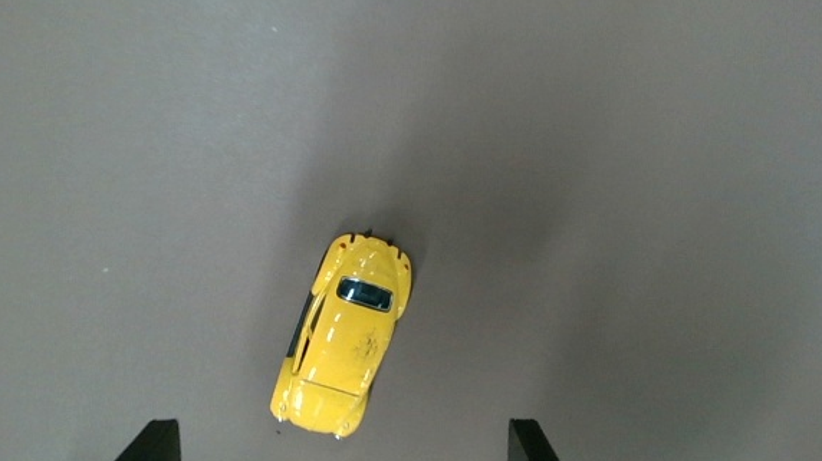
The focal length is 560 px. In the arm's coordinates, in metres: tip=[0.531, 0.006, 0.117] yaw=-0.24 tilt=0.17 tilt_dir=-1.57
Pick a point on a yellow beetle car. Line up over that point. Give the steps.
Yellow beetle car: pixel (355, 306)
Where the gripper would land: (349, 306)
Offset right in the image ≈ 0.003 m
Offset up in the image ≈ 0.000 m
Image right, in the arm's axes = (cos(yaw), sin(yaw)) = (cos(-0.24), sin(-0.24)) = (0.971, -0.238)
Image up, in the arm's axes = (-sin(yaw), cos(yaw)) = (0.238, 0.971)
Move = offset right · image right + offset up · image up = 0.003 · (0.971, -0.238) + 0.000 · (0.238, 0.971) = (0.003, -0.001) m
Goal = tip + move = (0.531, 0.006) + (0.003, -0.001) = (0.534, 0.005) m
Length of the move = √(0.003² + (-0.001)²) = 0.003 m
Lined up already (within 0.02 m)? 0.003 < 0.02, so yes
